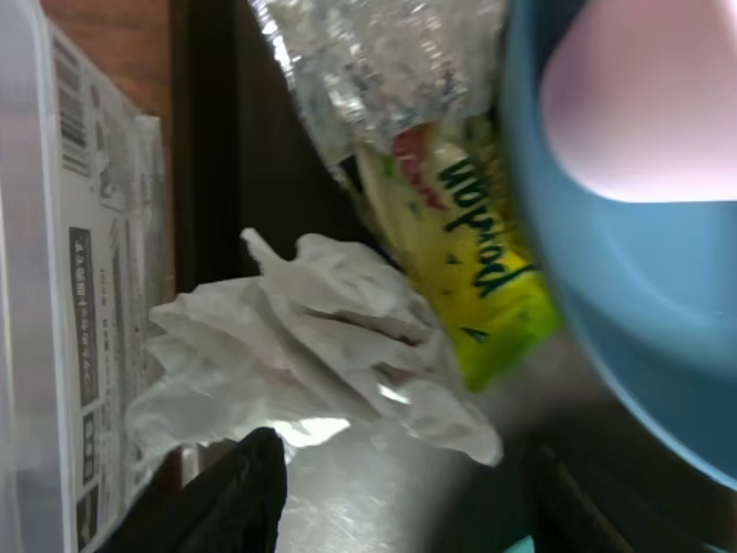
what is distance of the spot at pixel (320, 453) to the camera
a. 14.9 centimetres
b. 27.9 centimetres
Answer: a.
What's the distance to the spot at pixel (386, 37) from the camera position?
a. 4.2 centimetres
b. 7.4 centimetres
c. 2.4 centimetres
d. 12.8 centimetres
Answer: d.
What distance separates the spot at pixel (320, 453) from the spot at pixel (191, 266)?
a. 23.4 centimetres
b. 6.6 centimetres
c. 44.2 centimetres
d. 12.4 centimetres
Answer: b.
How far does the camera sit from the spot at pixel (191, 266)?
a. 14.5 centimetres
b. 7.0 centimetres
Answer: a.
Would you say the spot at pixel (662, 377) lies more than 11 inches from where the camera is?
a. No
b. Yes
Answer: a.
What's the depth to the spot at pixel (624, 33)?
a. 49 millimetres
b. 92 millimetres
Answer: b.
